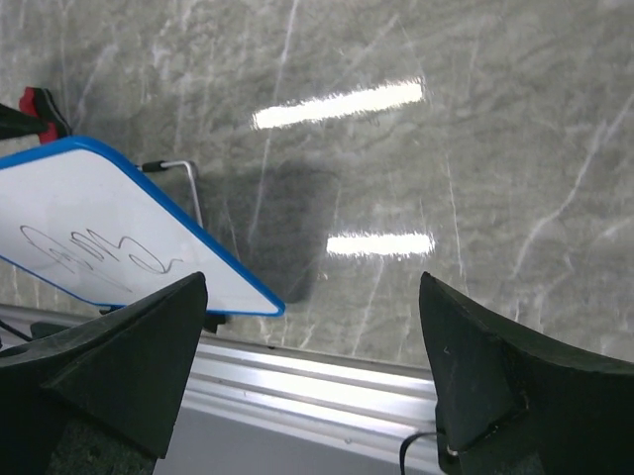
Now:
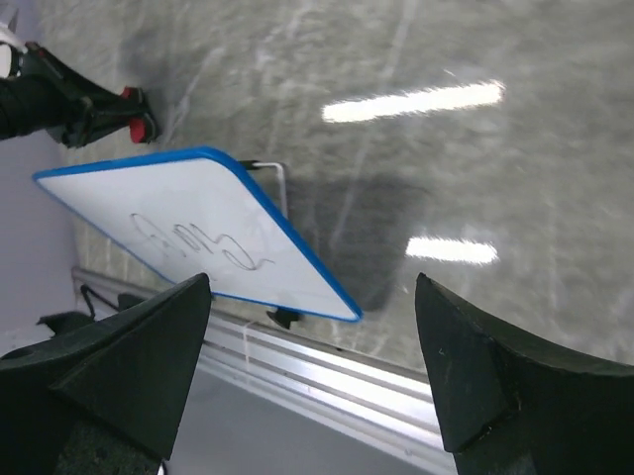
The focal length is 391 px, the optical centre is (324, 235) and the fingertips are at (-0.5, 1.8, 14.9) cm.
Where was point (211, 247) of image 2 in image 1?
[115, 254]
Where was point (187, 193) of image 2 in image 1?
[73, 193]
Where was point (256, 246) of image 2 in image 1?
[161, 246]
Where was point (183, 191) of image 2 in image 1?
[69, 191]
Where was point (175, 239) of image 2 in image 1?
[76, 250]
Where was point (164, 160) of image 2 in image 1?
[39, 156]
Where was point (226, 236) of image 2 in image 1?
[126, 237]
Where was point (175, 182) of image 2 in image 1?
[58, 181]
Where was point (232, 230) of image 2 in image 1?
[132, 230]
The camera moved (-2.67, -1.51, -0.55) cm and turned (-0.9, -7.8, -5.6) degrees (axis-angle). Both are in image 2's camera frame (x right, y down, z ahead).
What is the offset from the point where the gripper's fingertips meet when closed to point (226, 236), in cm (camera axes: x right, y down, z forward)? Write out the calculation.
In image 1: (126, 237)
Lens distortion: small
With the camera's turn undone = (126, 237) rotated by (0.9, 7.8, 5.6) degrees = (190, 215)
Shift in x = 190 − 226 = -36 px
Pixels from centre = 190 − 324 = -134 px
Depth = (focal length × move right − pixels from centre × move ahead) / shift = (391 × (-2.67) − (-134) × (-0.55)) / (-36) = (-1043.97 − 73.7) / (-36) = -1117.67 / (-36) = 31.0 cm
Right of the camera = (x − centre x) × depth / focal length = (226 − 324) × 31.0 / 391 = -7.8 cm
Down from the camera = (y − centre y) × depth / focal length = (236 − 235) × 31.0 / 391 = 0.1 cm
From the fingertips = (right, down, depth) − fingertips = (-7.8, 0.1, 31.0) − (-0.5, 1.8, 14.9) = (-7.3, -1.7, 16.1) cm
Would closing now pinch that exact spot? no
